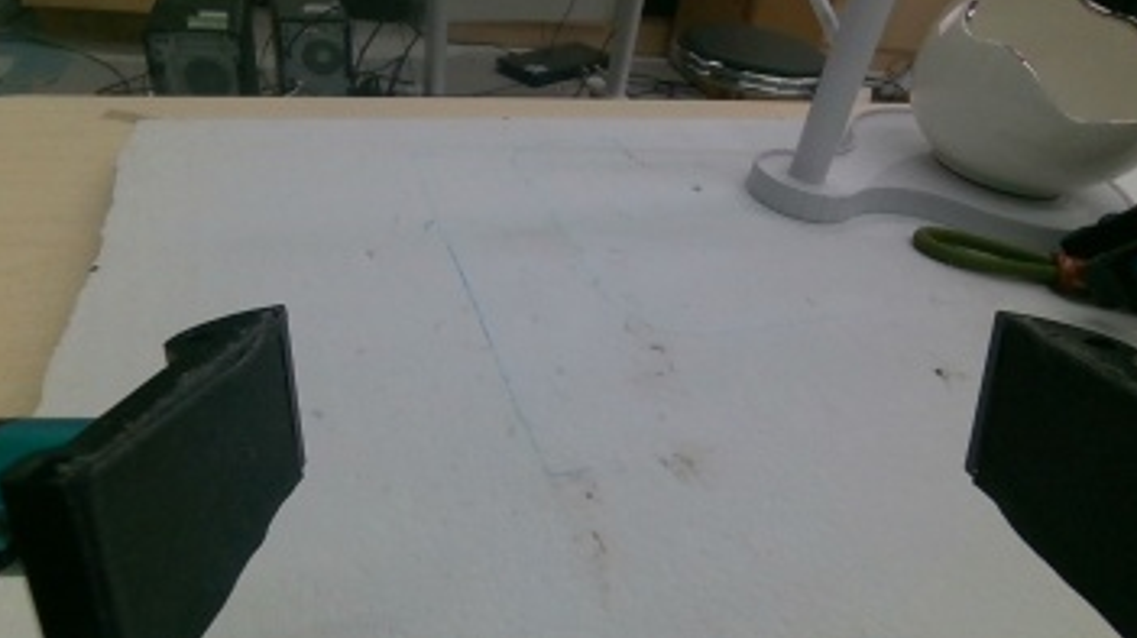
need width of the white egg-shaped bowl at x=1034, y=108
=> About 12.7 centimetres.
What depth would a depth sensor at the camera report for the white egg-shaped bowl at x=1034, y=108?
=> About 35.5 centimetres.
